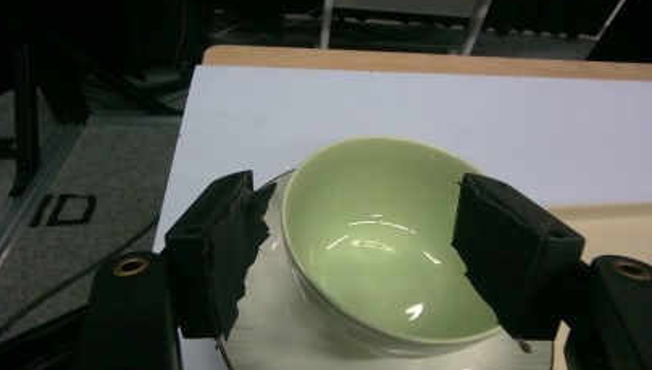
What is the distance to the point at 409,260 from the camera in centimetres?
22.0

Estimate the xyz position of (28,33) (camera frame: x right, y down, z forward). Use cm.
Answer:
(-86.4, -44.0, 100.8)

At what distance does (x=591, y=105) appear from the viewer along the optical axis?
42.1cm

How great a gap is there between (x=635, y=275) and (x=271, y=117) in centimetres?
30.2

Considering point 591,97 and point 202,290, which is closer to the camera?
point 202,290

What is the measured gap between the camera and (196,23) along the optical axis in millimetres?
1310

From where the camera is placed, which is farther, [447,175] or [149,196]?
[149,196]

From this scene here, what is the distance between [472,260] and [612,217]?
26.9cm

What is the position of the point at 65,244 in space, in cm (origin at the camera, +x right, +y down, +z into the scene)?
(-69.4, 15.9, 92.2)

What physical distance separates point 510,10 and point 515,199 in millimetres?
2513

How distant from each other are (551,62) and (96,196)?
1.179 m

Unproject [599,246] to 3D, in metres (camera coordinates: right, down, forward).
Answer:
(0.205, 0.046, 0.260)

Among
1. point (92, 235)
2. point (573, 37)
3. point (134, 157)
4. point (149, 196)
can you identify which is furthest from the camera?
point (573, 37)

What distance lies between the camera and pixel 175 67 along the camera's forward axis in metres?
1.397

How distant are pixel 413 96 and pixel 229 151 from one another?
214 millimetres

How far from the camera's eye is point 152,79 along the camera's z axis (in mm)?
1378

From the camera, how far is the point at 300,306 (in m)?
0.200

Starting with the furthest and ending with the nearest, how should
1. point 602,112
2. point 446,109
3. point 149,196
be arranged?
point 149,196, point 602,112, point 446,109

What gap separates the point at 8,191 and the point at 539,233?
1.368 metres

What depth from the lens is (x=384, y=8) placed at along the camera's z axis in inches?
69.10

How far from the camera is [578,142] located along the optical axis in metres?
0.360

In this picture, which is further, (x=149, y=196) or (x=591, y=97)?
(x=149, y=196)

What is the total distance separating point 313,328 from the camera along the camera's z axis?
0.630 ft
